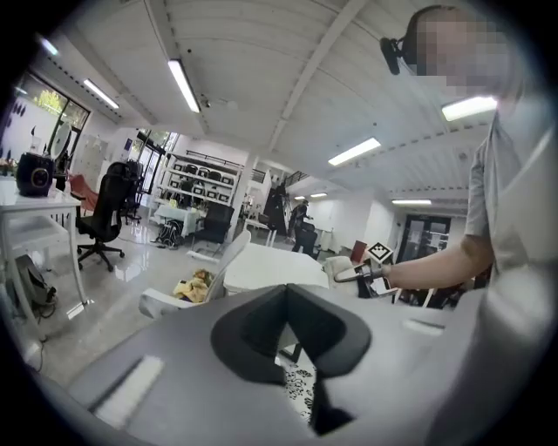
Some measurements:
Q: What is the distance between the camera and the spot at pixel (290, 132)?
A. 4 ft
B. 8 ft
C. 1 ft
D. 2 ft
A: B
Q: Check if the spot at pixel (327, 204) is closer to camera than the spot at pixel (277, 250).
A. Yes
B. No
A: B
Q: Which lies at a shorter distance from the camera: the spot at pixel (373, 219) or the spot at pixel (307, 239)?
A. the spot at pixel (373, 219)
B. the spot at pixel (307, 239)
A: B
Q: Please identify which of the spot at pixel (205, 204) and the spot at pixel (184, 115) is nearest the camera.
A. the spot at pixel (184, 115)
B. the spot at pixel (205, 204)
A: A
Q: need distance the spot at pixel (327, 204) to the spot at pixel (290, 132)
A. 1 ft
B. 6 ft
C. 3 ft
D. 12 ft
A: D
